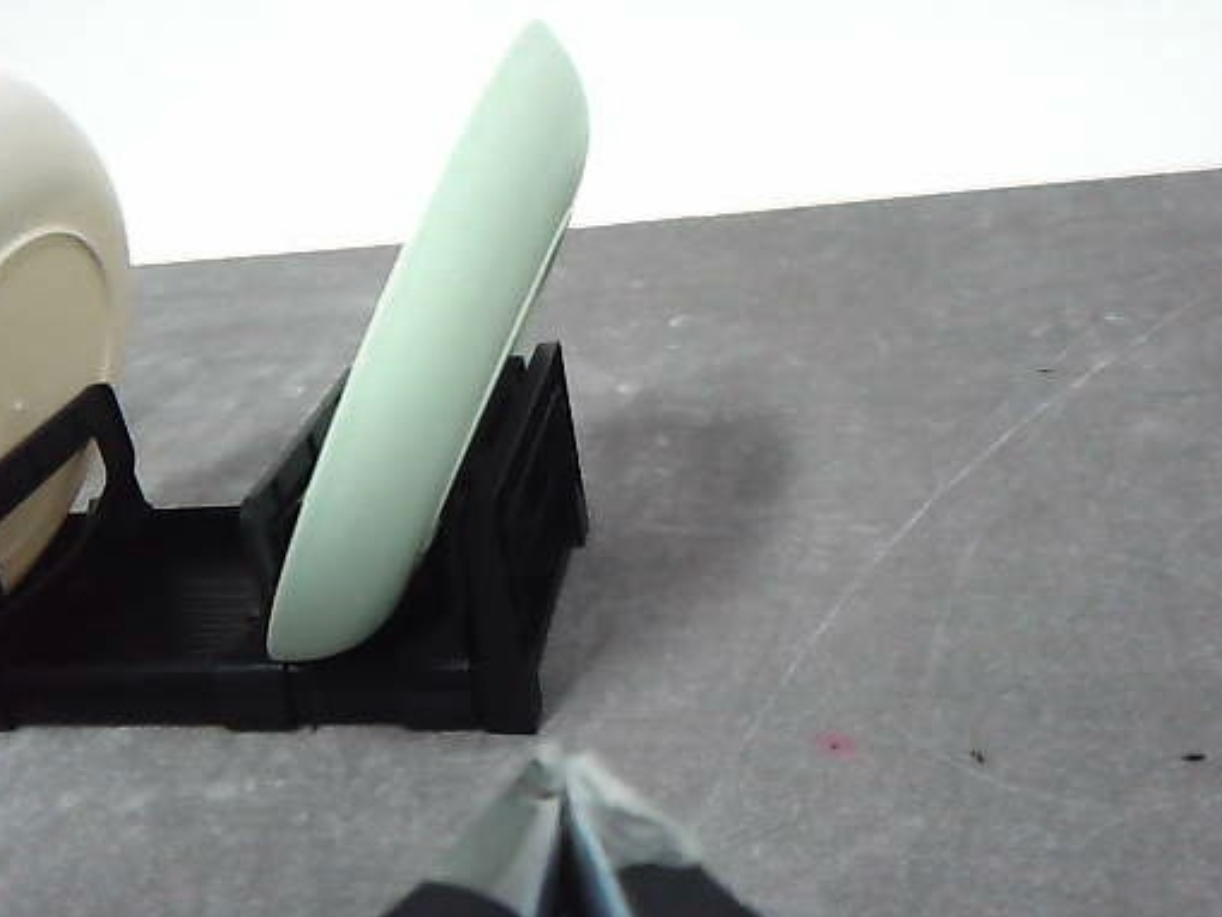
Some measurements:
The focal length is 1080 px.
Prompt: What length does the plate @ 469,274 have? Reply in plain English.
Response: About 17.1 centimeters, I think.

